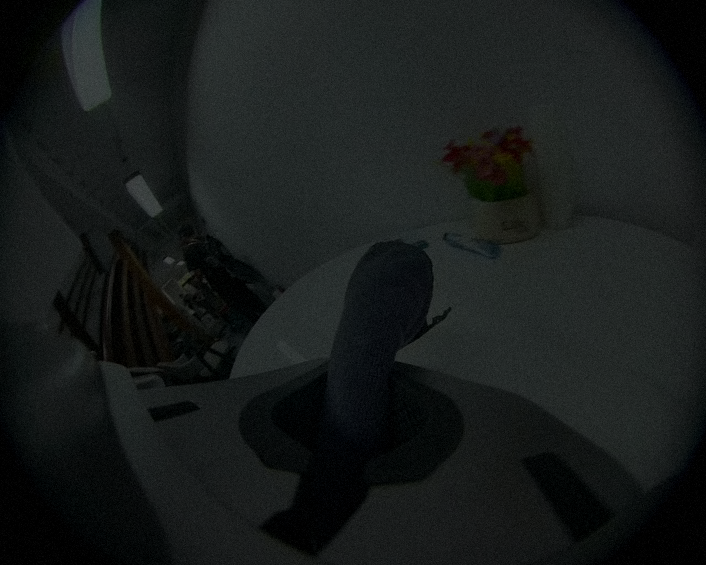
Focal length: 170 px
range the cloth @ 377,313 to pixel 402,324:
1.6 centimetres
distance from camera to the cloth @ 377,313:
8.7 centimetres
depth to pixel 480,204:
23.8 centimetres
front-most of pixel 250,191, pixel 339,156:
Pixel 339,156
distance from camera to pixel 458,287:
23.1 centimetres
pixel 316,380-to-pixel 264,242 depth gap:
114.3 centimetres
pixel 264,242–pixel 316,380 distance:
138.8 centimetres
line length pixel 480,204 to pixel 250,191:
108.7 centimetres
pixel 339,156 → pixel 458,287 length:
46.5 centimetres
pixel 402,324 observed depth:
8.9 centimetres
